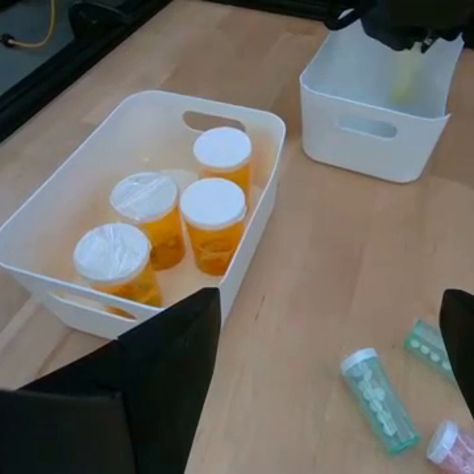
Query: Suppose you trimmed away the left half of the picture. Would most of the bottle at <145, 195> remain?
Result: No
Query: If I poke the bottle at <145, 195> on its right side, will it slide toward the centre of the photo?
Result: No
